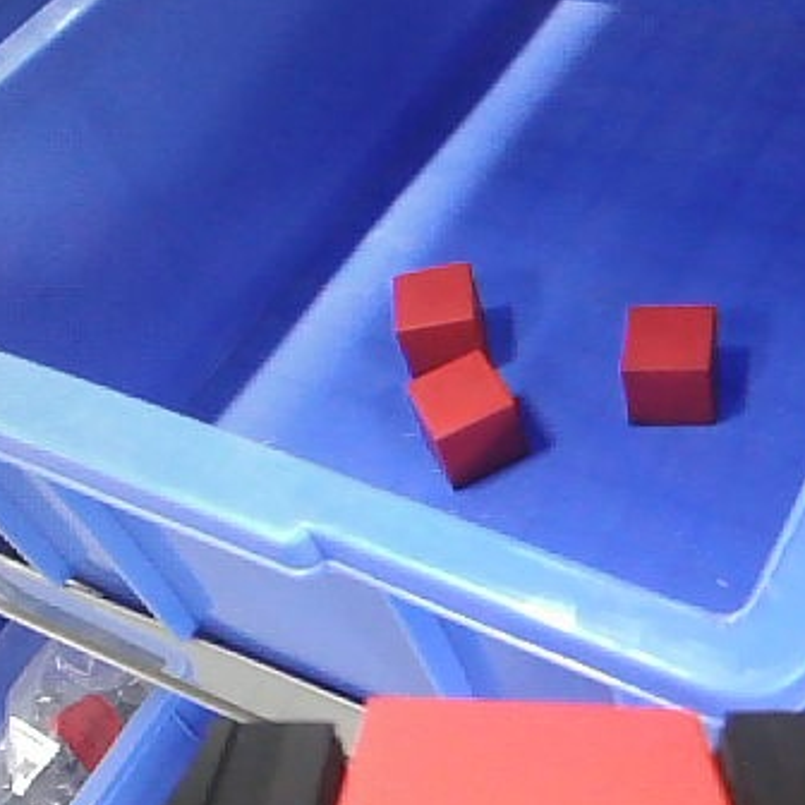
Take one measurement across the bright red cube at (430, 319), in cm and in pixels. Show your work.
Actual size: about 3.7 cm
Edge pixels: (397, 328), (481, 307)
Apparent size = sqrt((481 - 397)^2 + (328 - 307)^2) = 87 px
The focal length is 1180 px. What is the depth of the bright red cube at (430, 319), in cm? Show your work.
Distance from the camera = focal length * actual size / apparent size = 1180 * 3.7 / 87 = 50.2 cm
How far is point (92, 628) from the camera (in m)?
0.516
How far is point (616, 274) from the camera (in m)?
0.553
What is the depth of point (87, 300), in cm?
48.2
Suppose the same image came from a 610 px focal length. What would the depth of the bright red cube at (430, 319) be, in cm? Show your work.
Distance from the camera = focal length * actual size / apparent size = 610 * 3.7 / 87 = 25.9 cm
